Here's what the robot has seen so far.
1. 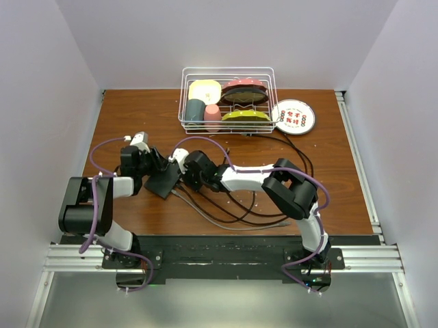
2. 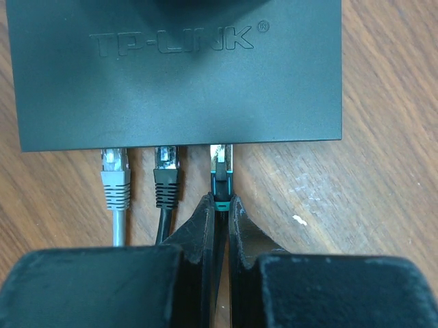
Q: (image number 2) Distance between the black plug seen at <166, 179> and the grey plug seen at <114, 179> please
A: About 3 cm.
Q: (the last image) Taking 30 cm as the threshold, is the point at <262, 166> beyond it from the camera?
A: No.
